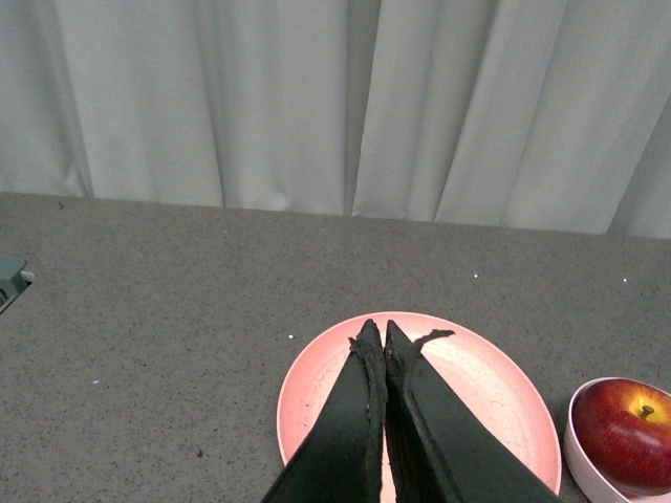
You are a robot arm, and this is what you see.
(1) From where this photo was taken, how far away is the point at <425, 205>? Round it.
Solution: 0.63 m
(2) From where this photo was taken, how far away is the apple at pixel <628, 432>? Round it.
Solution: 0.30 m
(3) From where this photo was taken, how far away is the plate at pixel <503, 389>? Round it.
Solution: 0.38 m
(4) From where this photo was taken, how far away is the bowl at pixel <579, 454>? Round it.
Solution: 0.31 m
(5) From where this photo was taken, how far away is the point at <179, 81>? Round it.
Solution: 0.54 m
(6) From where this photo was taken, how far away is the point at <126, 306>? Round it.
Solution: 0.47 m
